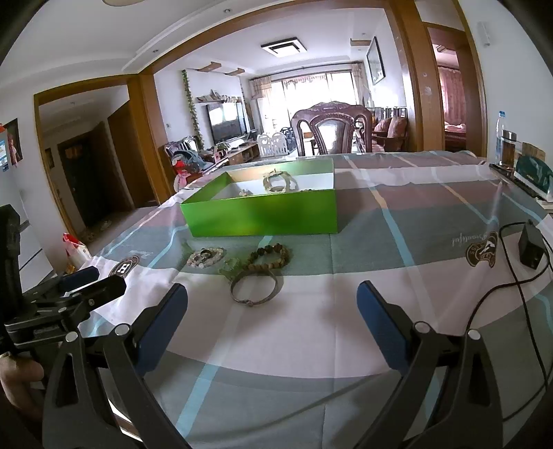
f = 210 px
[request] is the surface at [401, 95] more distant from the lens than the surface at [238, 252]
Format: JSON
[reply] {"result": true}
[request] is the surface at [282, 232] more distant from the lens than the surface at [263, 73]
Format: JSON
[reply] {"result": false}
[request] is the surface at [430, 316] more distant from the lens than the surface at [139, 219]
Format: JSON
[reply] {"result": false}
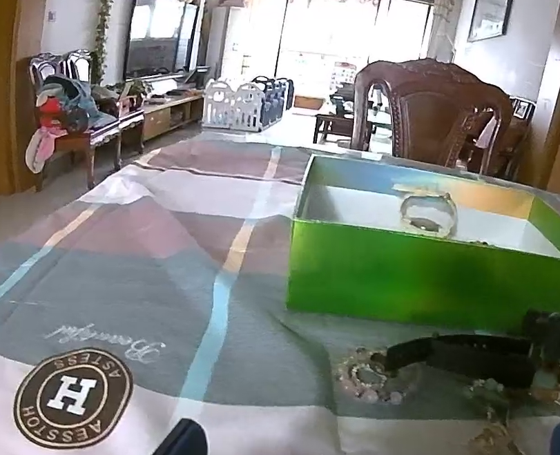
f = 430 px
[request] is the surface at [233, 197] more distant from the lens than the surface at [231, 400]
Format: JSON
[reply] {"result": true}
[request] is the surface at [429, 433] more distant from the lens than the surface at [558, 268]
Format: JSON
[reply] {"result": false}
[request] is the surface at [63, 204] more distant from the lens than the surface at [135, 114]
Format: JSON
[reply] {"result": false}
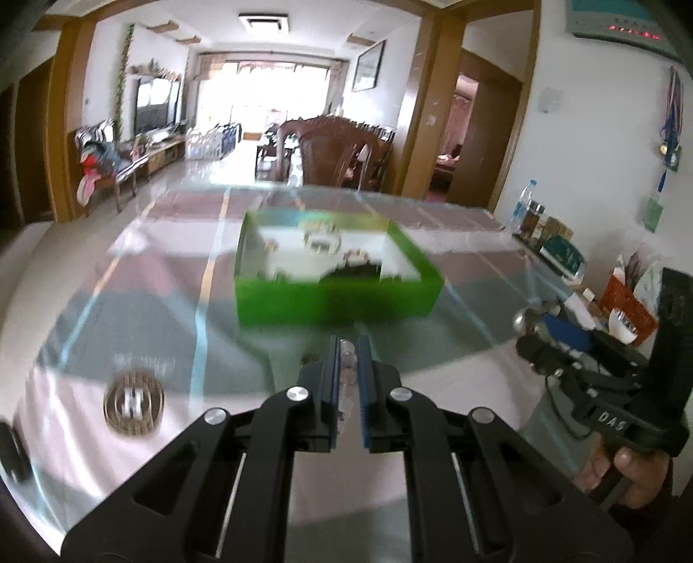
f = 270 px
[request] is the surface at [159, 113] more distant from the lens than the surface at [284, 283]
Format: JSON
[reply] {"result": true}
[request] is the surface at [384, 266] more distant from the lens than the surface at [232, 126]
Format: JSON
[reply] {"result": false}
[request] is the surface at [364, 98] more distant from the lens than the surface at [331, 180]
Format: JSON
[reply] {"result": true}
